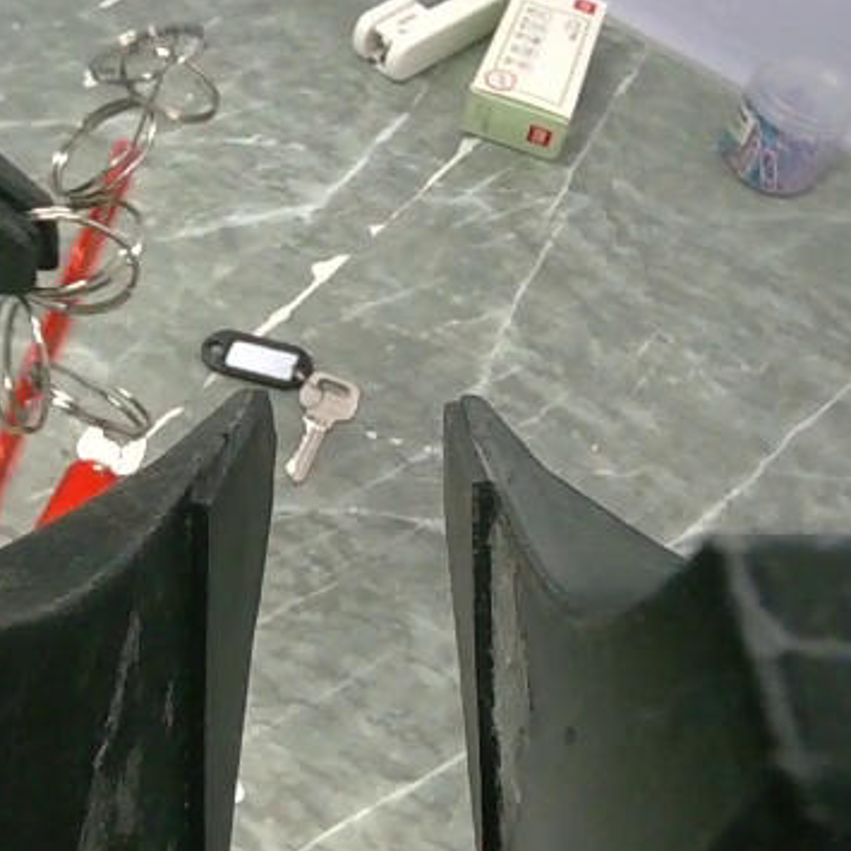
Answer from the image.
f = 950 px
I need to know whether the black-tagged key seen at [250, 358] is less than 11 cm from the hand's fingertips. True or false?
false

